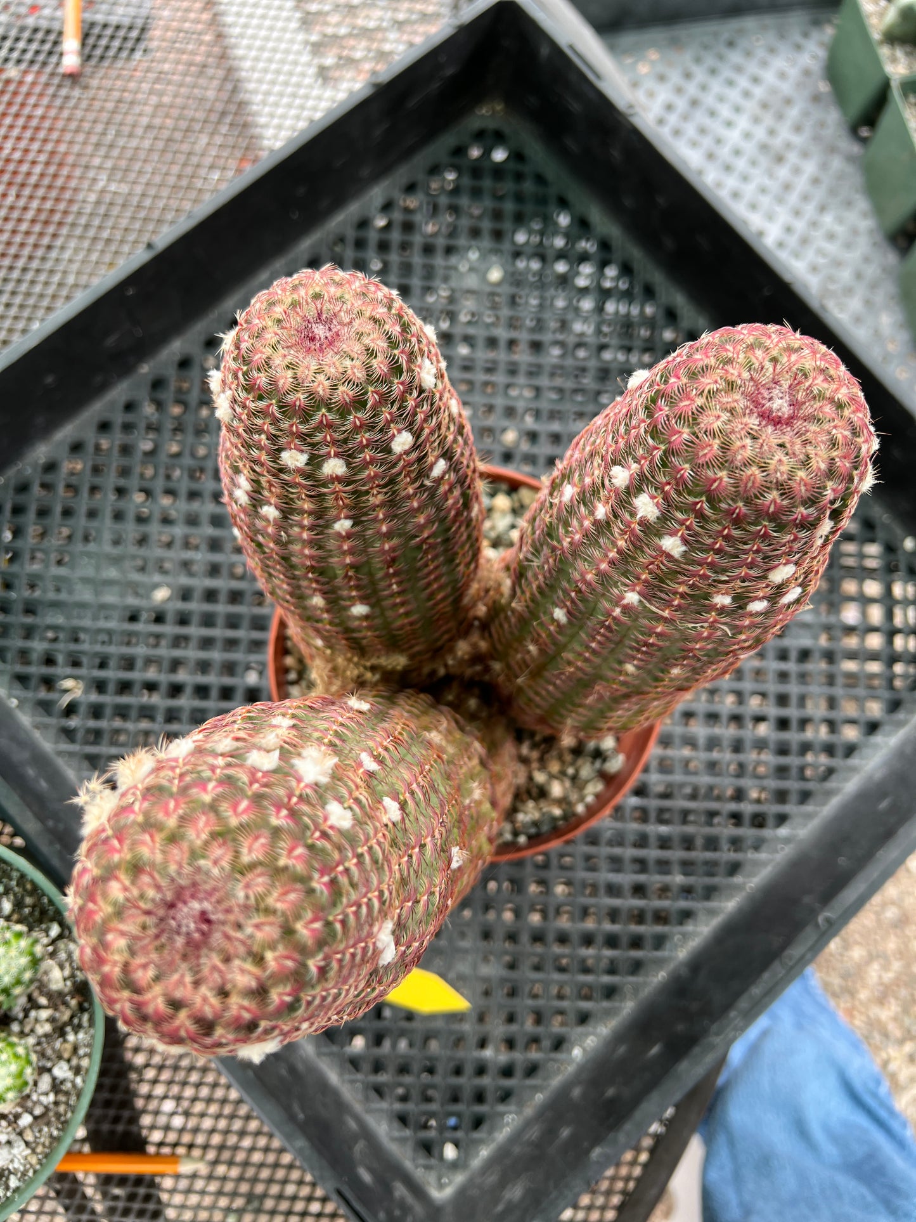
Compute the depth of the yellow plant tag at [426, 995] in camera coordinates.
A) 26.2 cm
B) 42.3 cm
B)
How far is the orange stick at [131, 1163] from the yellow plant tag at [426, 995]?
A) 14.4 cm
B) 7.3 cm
A)
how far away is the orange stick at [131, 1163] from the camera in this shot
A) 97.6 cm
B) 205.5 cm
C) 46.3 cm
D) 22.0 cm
C)
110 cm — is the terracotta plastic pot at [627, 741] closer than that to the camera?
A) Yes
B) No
A)
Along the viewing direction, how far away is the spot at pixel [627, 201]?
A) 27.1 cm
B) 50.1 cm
B)
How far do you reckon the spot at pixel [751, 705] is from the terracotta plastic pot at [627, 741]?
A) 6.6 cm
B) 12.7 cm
A)
